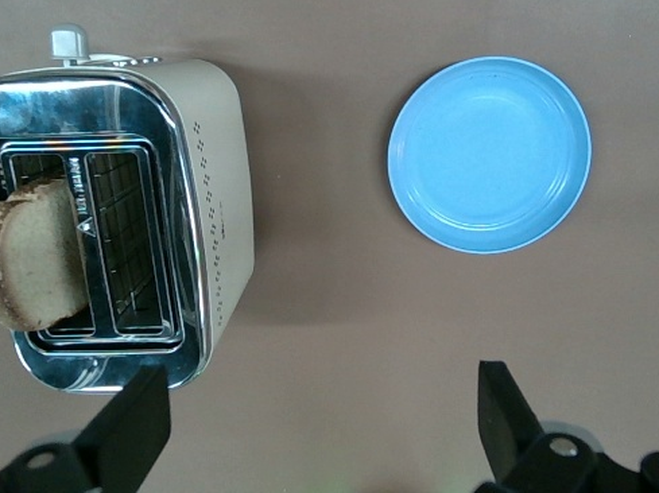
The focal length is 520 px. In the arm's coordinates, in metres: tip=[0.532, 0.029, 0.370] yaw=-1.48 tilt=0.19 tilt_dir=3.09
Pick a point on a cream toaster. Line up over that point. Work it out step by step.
Cream toaster: pixel (214, 217)
Where the gripper would land: (359, 132)
Offset right in the picture ~ -0.111 m
Offset up in the picture ~ -0.037 m
Picture right, in the arm's axes = (cos(yaw), sin(yaw)) = (cos(-1.48), sin(-1.48)) = (0.091, -0.996)
Picture up, in the arm's axes = (-sin(yaw), cos(yaw)) = (0.996, 0.091)
Move = offset right * picture right + offset up * picture up = -0.111 * (0.091, -0.996) + (-0.037) * (0.996, 0.091) = (-0.047, 0.107) m
New position = tip + move = (0.532, 0.029) + (-0.047, 0.107) = (0.485, 0.136) m
Distance to move = sqrt((-0.047)**2 + 0.107**2) = 0.117 m
Lined up already (within 0.02 m)? 0.117 >= 0.02, so no
